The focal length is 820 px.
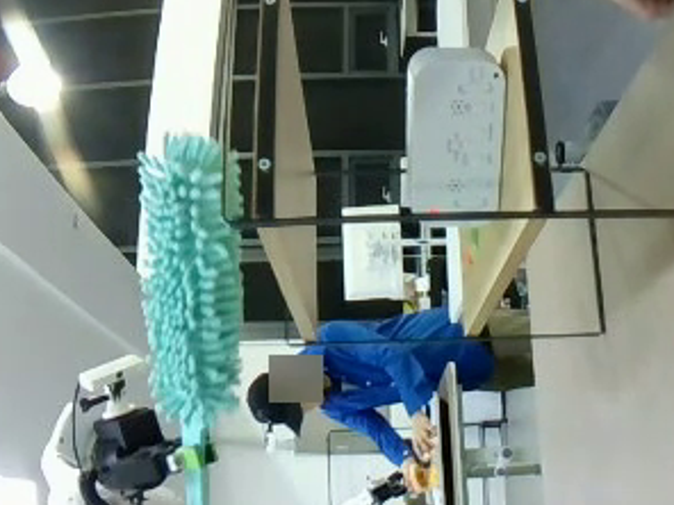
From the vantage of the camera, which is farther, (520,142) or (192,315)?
(192,315)

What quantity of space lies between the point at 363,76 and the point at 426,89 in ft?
17.677

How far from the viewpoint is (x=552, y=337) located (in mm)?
1135

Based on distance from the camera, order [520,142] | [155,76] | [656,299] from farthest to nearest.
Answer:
[155,76] > [656,299] > [520,142]

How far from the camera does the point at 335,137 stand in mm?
5777

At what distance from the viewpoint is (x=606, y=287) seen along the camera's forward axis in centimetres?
86.9

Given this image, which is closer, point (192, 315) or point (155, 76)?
point (192, 315)

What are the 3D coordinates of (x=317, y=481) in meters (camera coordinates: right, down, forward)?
(-0.156, 1.528, 5.376)

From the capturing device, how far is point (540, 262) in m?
1.220

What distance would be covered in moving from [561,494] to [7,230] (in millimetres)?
2592

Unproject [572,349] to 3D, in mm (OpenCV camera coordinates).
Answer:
(303, 125, 1023)

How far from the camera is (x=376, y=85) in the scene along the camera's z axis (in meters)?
5.846

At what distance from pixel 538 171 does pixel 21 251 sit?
3.036 meters

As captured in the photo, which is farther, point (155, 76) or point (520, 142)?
point (155, 76)

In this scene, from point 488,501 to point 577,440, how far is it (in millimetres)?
2089

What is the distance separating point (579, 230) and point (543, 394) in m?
0.343

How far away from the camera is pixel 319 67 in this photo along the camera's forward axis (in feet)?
19.421

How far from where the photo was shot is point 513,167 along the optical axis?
1.847 ft

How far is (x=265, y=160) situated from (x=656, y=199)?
15.32 inches

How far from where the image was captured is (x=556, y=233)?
110.6 centimetres

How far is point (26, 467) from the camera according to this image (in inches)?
123.50

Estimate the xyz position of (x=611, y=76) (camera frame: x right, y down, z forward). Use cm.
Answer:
(74.7, -49.9, 215.1)

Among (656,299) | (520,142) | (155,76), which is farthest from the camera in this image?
(155,76)
